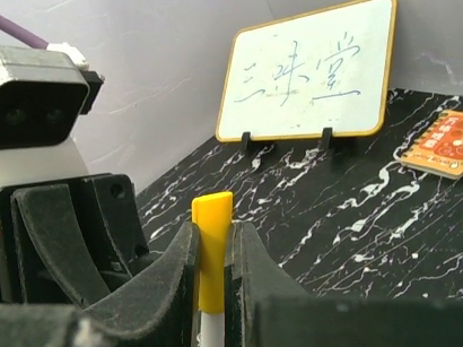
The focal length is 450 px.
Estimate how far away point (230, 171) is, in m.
0.723
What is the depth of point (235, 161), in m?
0.740
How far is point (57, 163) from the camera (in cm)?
21.6
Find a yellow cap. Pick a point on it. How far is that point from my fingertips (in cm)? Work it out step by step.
Where the fingertips would meet: pixel (218, 230), depth ~ 14.9 cm
Yellow cap: pixel (210, 209), depth ~ 14.4 cm
Ahead = object depth - fingertip depth = 14.4 - 14.9 = -0.5 cm
Right of the fingertips ~ -0.2 cm
Down from the fingertips ~ -0.7 cm
Total distance = sqrt(ahead**2 + right**2 + down**2) = sqrt((-0.5)**2 + (-0.2)**2 + (-0.7)**2) = 0.9 cm
